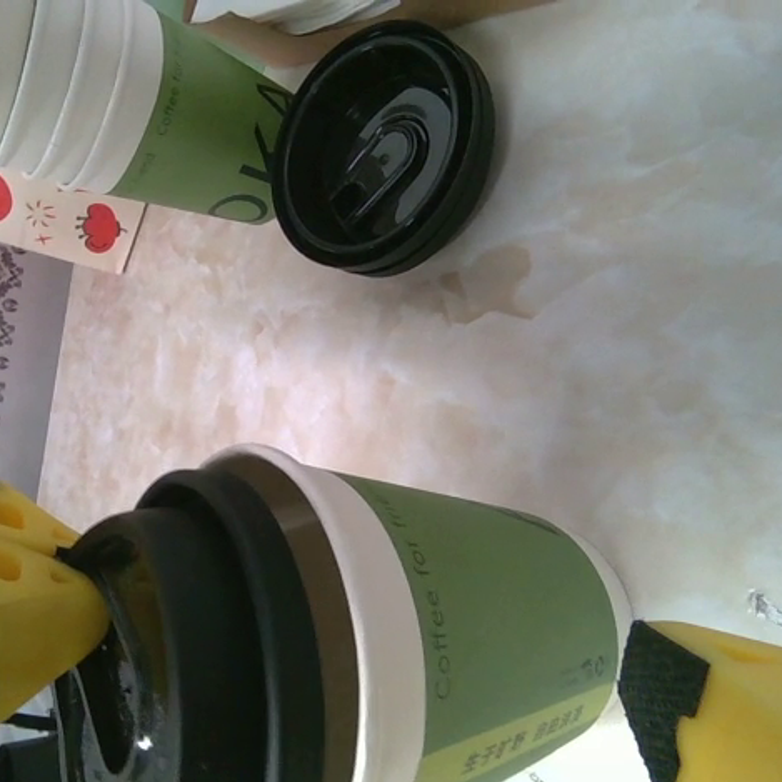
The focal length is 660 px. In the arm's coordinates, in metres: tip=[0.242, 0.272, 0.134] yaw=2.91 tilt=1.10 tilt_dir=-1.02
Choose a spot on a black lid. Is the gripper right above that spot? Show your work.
Black lid: pixel (382, 157)
Going straight down, the gripper lands at: (702, 613)
Error right in the image ≈ -0.083 m
Error up in the image ≈ 0.165 m
Image right, in the arm's axes = (cos(yaw), sin(yaw)) = (cos(2.91), sin(2.91)) = (-0.973, 0.230)
Image up, in the arm's axes = (-sin(yaw), cos(yaw)) = (-0.230, -0.973)
Move = error right × image right + error up × image up = -0.083 × (-0.973, 0.230) + 0.165 × (-0.230, -0.973) = (0.043, -0.180) m
Goal = tip + move = (0.242, 0.272) + (0.043, -0.180) = (0.285, 0.092) m
Length of the move = √(0.043² + (-0.180)²) = 0.185 m
Lined up (within 0.02 m)? 0.185 ≥ 0.02, so no
